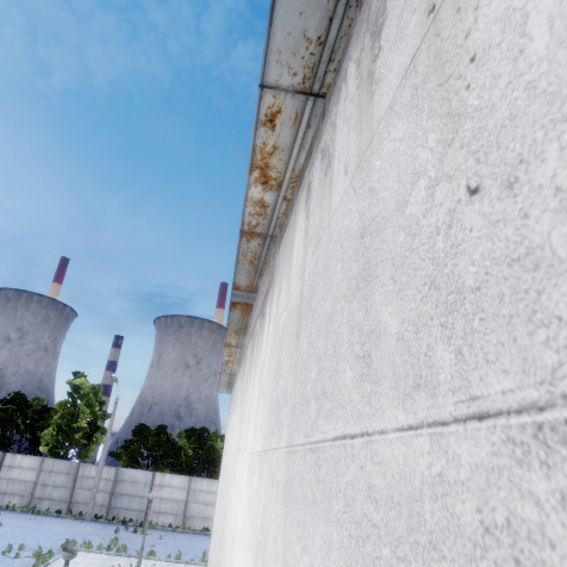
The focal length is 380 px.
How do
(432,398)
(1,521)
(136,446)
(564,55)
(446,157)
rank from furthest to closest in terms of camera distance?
1. (136,446)
2. (1,521)
3. (446,157)
4. (432,398)
5. (564,55)

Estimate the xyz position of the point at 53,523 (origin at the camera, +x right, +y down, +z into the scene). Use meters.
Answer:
(-15.23, 15.88, 22.55)

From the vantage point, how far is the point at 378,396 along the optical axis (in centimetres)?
135

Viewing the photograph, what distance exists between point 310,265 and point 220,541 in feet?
26.0

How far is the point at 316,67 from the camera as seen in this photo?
10.8ft

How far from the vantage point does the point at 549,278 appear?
0.74 metres

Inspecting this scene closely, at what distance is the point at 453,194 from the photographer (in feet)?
3.68

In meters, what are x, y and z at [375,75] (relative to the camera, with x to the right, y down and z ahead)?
(0.46, -1.05, 2.10)

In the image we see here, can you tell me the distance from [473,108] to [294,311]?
2379mm

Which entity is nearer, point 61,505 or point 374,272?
point 374,272

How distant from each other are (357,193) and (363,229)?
29 cm

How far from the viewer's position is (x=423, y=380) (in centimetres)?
108

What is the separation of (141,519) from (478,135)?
33.3 meters

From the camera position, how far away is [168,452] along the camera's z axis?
1247 inches

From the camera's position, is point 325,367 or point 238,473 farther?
point 238,473

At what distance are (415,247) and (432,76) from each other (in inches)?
23.3

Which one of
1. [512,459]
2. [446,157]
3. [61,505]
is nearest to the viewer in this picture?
[512,459]

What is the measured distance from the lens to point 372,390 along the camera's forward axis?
4.62ft

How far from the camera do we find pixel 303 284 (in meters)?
3.16

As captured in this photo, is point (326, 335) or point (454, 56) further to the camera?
point (326, 335)

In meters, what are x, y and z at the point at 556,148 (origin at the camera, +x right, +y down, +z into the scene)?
(0.50, -0.25, 0.79)

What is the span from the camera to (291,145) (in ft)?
13.6

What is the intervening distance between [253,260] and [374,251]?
5.43m
